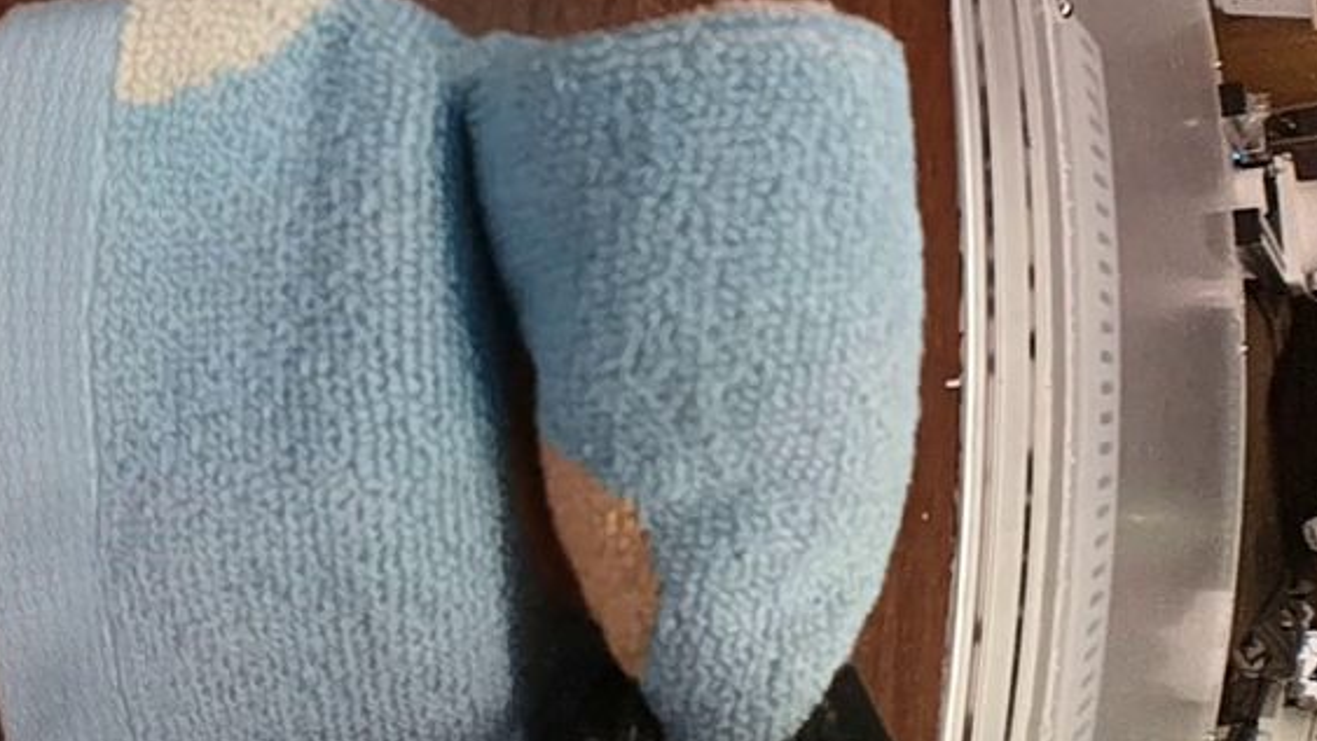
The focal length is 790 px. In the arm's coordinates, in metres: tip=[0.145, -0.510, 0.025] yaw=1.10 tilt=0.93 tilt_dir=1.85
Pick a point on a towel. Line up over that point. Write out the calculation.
Towel: pixel (272, 211)
Going straight down, the gripper lands at: (622, 629)
Gap right in the image ≈ -0.056 m
Gap up in the image ≈ 0.052 m
Image right, in the arm's axes = (cos(yaw), sin(yaw)) = (cos(1.10), sin(1.10)) = (0.454, 0.891)
Image up, in the arm's axes = (-sin(yaw), cos(yaw)) = (-0.891, 0.454)
Move = gap right * image right + gap up * image up = -0.056 * (0.454, 0.891) + 0.052 * (-0.891, 0.454) = (-0.072, -0.026) m
Target = tip + move = (0.145, -0.510) + (-0.072, -0.026) = (0.073, -0.536) m
Distance to move = sqrt((-0.072)^2 + (-0.026)^2) = 0.077 m
Lined up before moving (within 0.02 m)? 0.077 >= 0.02, so no
